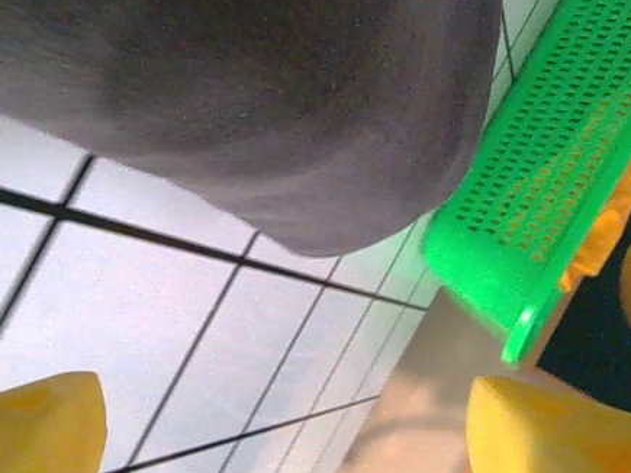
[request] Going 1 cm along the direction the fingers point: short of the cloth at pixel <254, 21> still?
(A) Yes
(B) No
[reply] A
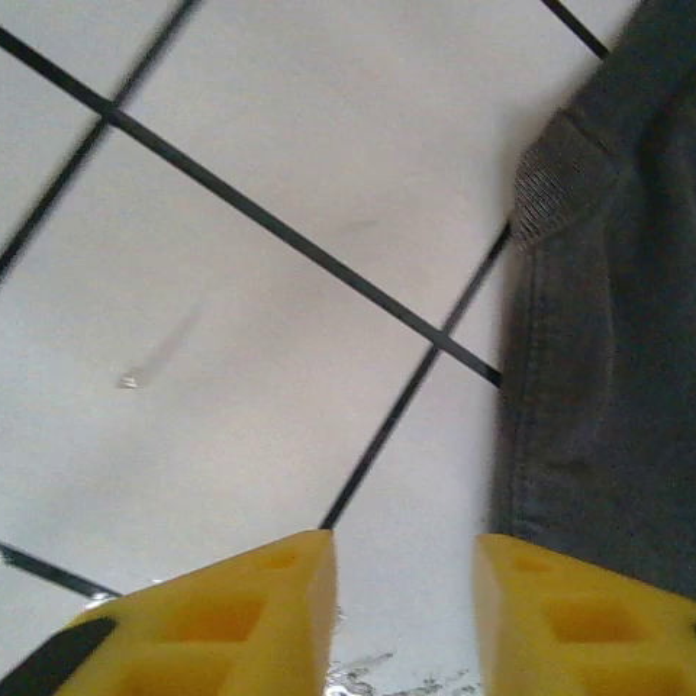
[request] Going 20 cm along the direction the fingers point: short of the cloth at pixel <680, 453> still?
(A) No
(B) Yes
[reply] A
